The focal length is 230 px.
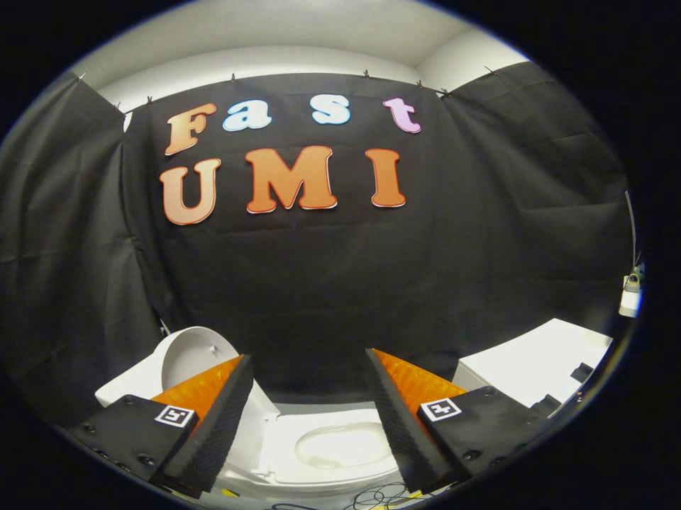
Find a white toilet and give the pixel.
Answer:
(336, 450)

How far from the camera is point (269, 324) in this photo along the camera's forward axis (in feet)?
3.378

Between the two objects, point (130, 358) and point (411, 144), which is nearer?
point (130, 358)

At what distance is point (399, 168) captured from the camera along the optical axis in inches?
43.67

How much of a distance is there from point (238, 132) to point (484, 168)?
140.3cm

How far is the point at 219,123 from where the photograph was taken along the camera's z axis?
3.048 feet

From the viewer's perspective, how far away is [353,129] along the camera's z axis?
106.7 centimetres

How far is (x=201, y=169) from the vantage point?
912mm

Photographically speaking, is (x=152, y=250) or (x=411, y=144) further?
(x=411, y=144)

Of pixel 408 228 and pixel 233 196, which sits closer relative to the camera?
pixel 233 196

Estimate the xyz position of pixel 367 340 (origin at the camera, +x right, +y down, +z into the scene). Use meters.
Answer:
(0.147, 0.484, 1.085)

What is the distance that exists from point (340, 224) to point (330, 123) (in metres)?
0.639

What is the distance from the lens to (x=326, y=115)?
3.423 ft

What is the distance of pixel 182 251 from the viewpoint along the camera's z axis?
0.941 metres

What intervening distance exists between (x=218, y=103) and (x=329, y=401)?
2126 millimetres

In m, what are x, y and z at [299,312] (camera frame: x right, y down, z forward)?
(-0.188, 0.304, 1.036)

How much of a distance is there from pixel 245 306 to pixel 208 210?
553mm

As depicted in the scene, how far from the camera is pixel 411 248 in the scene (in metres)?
1.104
